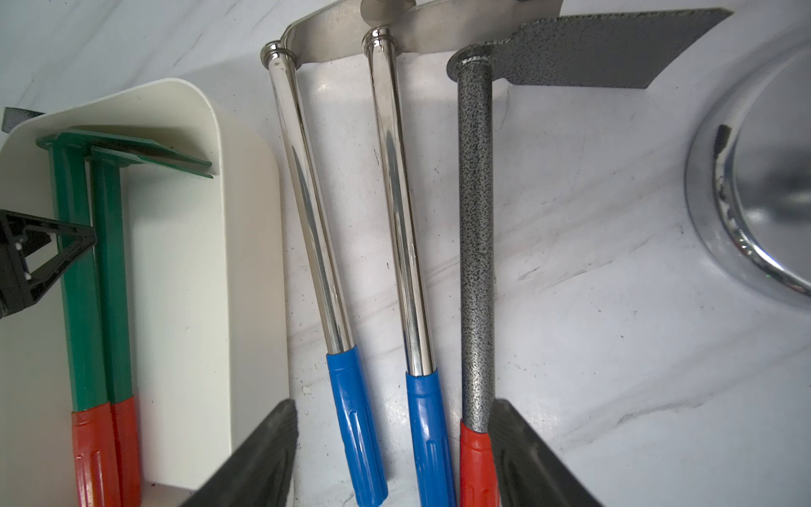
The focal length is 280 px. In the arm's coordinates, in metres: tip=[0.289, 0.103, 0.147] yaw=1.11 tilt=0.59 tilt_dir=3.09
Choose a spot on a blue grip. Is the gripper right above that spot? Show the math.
Blue grip: pixel (356, 421)
Spot straight below the gripper: (439, 335)
Offset right in the picture ≈ -0.062 m
Offset up in the picture ≈ -0.062 m
Picture right, in the arm's axes = (cos(yaw), sin(yaw)) = (cos(1.11), sin(1.11)) = (0.445, 0.896)
Picture up, in the arm's axes = (-sin(yaw), cos(yaw)) = (-0.896, 0.445)
Move = offset right * picture right + offset up * picture up = -0.062 * (0.445, 0.896) + (-0.062) * (-0.896, 0.445) = (0.028, -0.083) m
New position = tip + move = (0.289, 0.103) + (0.028, -0.083) = (0.317, 0.020) m
Distance to move = sqrt(0.028^2 + (-0.083)^2) = 0.088 m
Lined up (within 0.02 m)? 0.088 >= 0.02, so no
